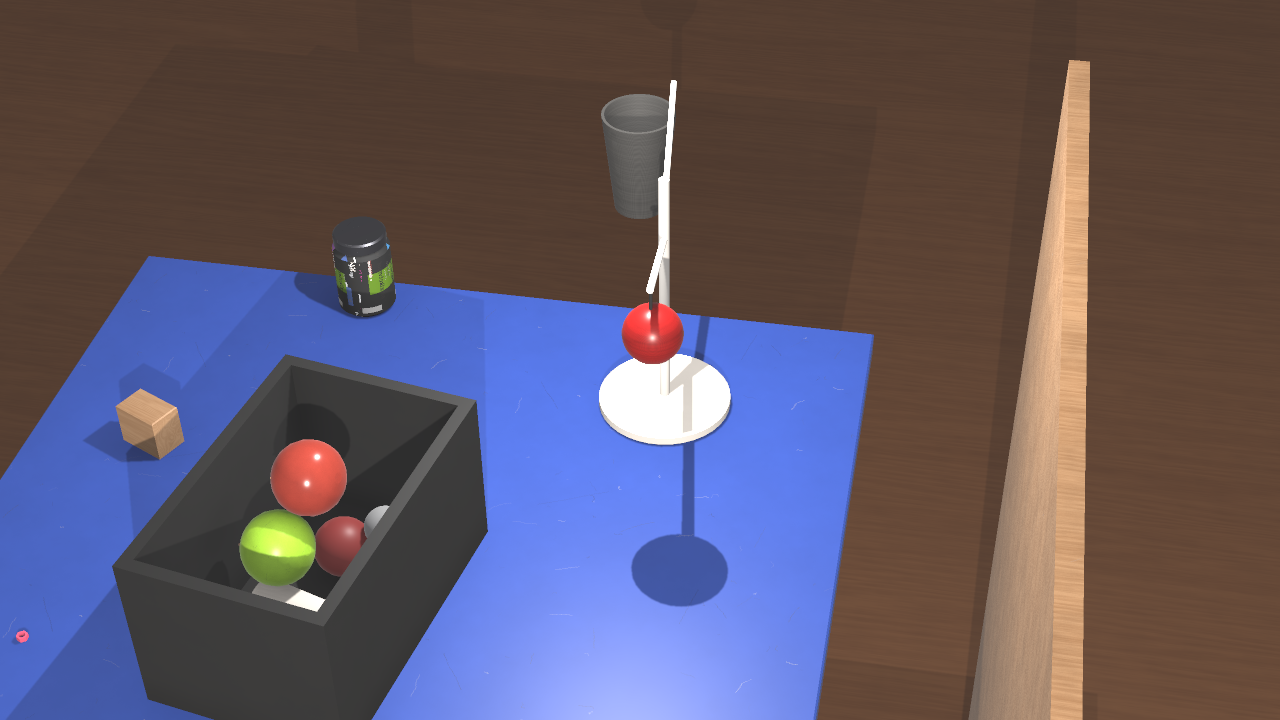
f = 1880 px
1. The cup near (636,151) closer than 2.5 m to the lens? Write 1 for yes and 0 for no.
1
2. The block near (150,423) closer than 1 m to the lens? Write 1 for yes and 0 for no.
0
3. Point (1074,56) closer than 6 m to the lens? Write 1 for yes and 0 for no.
1
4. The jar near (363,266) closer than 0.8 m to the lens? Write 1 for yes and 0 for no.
0
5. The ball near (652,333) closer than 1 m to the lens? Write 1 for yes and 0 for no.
0
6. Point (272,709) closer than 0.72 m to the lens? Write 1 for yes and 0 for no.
0
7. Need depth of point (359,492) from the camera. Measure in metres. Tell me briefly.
Close to 1.86 m.
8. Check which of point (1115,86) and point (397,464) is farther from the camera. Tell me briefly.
Point (1115,86), by depth.
